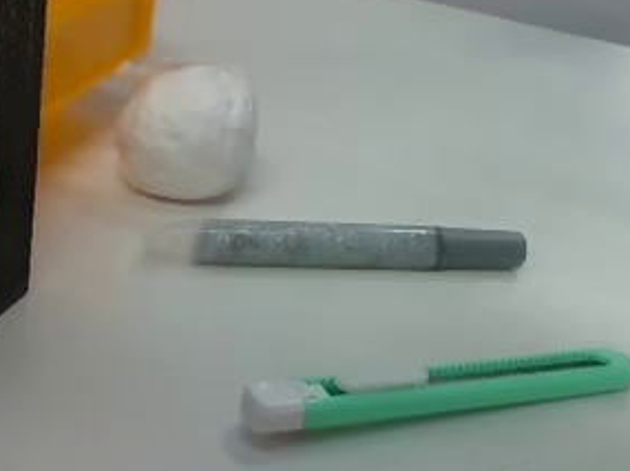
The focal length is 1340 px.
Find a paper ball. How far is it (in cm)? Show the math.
Position in the image: (186, 129)
Opposite edges: (116, 133), (255, 133)
Apparent size = 255 - 116 = 139 px
Real size: about 4.8 cm
Distance = focal length * real size / apparent size = 1340 * 4.8 / 139 = 46.3 cm
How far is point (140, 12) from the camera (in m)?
0.514
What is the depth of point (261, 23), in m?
0.691
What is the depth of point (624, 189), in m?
0.558
